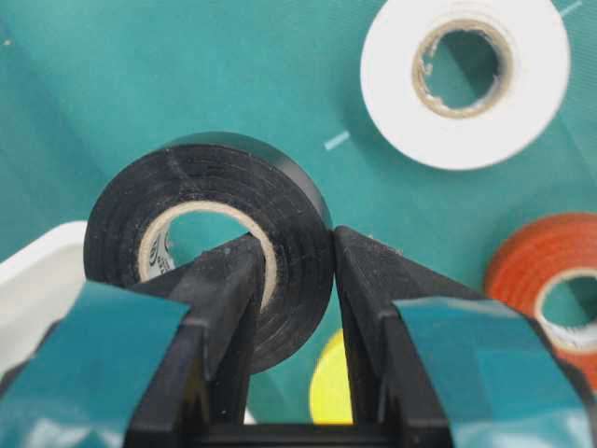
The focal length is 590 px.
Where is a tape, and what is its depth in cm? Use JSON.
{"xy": [478, 135], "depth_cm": 23.4}
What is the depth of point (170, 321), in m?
0.08
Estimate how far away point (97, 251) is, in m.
0.16
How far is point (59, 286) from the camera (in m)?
0.32
